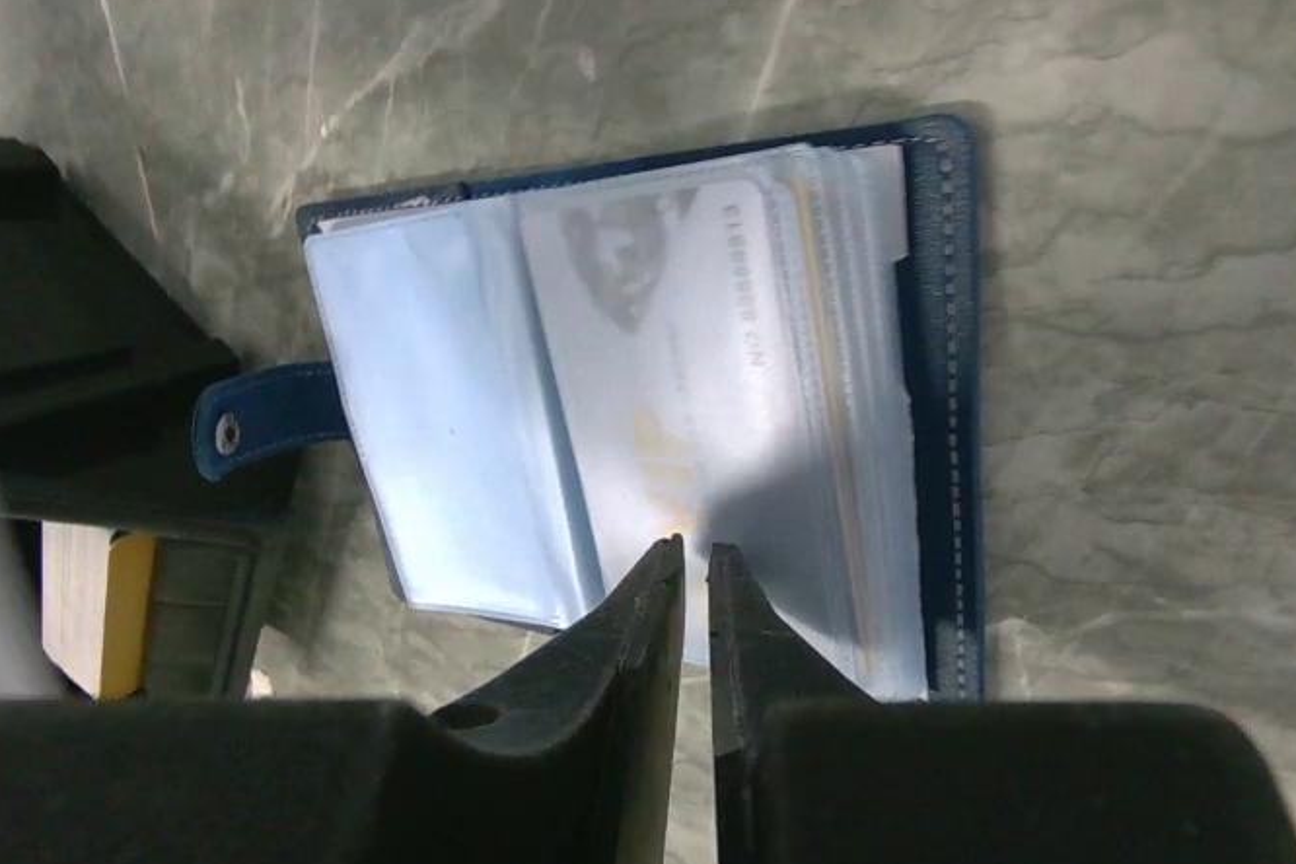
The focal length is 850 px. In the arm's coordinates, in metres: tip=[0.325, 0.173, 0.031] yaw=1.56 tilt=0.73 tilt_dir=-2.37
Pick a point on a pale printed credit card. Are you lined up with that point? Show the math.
Pale printed credit card: pixel (705, 360)
Spot straight below the gripper: (756, 514)
Error right in the image ~ 0.000 m
Error up in the image ~ 0.035 m
Image right, in the arm's axes = (cos(yaw), sin(yaw)) = (cos(1.56), sin(1.56)) = (0.011, 1.000)
Image up, in the arm's axes = (-sin(yaw), cos(yaw)) = (-1.000, 0.011)
Move = error right * image right + error up * image up = 0.000 * (0.011, 1.000) + 0.035 * (-1.000, 0.011) = (-0.035, 0.000) m
Goal = tip + move = (0.325, 0.173) + (-0.035, 0.000) = (0.290, 0.173) m
Distance to move = sqrt((-0.035)**2 + 0.000**2) = 0.035 m
Lined up (within 0.02 m)? 0.035 >= 0.02, so no
